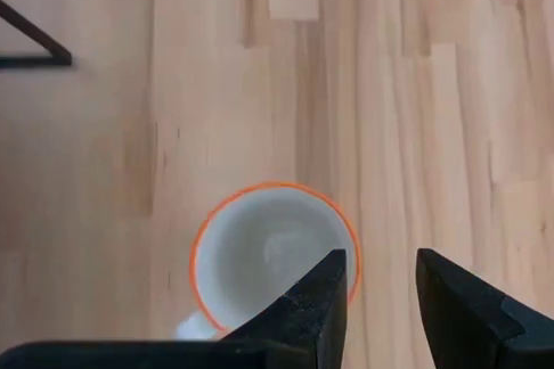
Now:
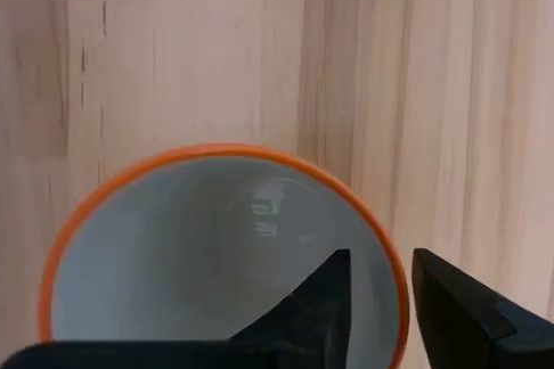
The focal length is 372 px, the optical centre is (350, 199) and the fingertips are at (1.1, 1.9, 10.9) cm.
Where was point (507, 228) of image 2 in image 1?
[438, 244]
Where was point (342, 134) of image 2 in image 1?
[324, 187]
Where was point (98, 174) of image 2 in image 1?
[170, 230]
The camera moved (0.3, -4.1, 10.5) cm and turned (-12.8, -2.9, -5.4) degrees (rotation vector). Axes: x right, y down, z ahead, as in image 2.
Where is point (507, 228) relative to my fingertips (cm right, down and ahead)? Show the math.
Same point in image 1: (438, 244)
Lens distortion: small
With the camera's turn undone = (438, 244) rotated by (12.8, 2.9, 5.4) degrees = (457, 170)
Parallax in y = 170 - 228 = -58 px
Pixels from centre = 170 - 199 = -29 px
Depth = (focal length * move down - pixels from centre * move ahead) / parallax = (372 * (-4.1) - (-29) * 10.5) / (-58) = (-1525.2 - (-304.5)) / (-58) = -1220.7 / (-58) = 21.0 cm
Right of the camera = (x - centre x) * depth / focal length = (507 - 350) * 21.0 / 372 = 8.9 cm
Down from the camera = (y - centre y) * depth / focal length = (228 - 199) * 21.0 / 372 = 1.6 cm
From the fingertips = (right, down, depth) - fingertips = (8.9, 1.6, 21.0) - (1.1, 1.9, 10.9) = (7.8, -0.3, 10.1) cm
Is that point where the fingertips would close? no
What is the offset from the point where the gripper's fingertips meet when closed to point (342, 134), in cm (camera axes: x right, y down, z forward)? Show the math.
Same point in image 1: (324, 187)
Lens distortion: small, but the parallax is too slight for a reliable depth
Estimated depth ≈ 19.0 cm
Right of the camera = (x - centre x) * depth / focal length = (342 - 350) * 19.0 / 372 = -0.4 cm
Down from the camera = (y - centre y) * depth / focal length = (134 - 199) * 19.0 / 372 = -3.3 cm
From the fingertips = (right, down, depth) - fingertips = (-0.4, -3.3, 19.0) - (1.1, 1.9, 10.9) = (-1.5, -5.2, 8.1) cm
Is that point where the fingertips would close? no
